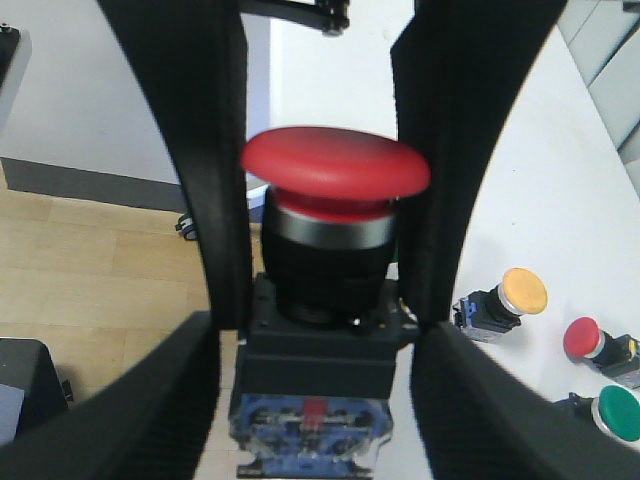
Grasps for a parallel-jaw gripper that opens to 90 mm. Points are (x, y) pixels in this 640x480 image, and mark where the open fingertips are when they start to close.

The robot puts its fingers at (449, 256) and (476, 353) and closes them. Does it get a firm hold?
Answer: No

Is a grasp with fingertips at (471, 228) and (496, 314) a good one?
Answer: No

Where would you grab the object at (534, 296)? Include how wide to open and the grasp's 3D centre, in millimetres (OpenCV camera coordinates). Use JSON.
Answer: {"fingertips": [[489, 259], [518, 353]], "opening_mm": 81, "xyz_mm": [151, 61, 401]}

